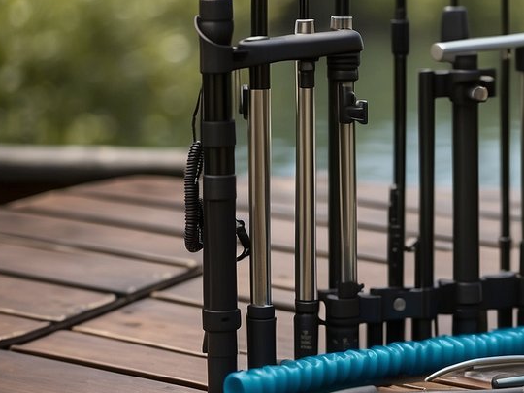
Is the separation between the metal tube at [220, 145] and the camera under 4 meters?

yes

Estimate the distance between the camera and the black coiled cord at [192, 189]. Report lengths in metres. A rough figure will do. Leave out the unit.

2.0

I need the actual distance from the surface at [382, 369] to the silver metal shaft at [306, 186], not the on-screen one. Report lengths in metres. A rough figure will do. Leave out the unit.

0.2

